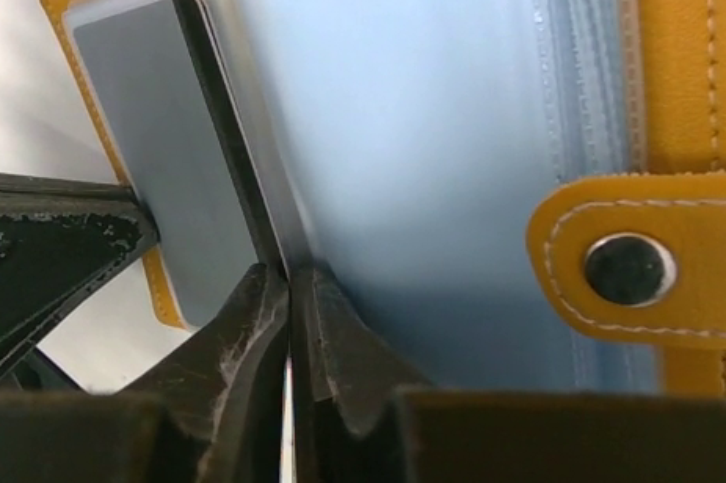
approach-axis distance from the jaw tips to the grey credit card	1.7 inches
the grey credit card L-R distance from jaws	Left 1.3 inches
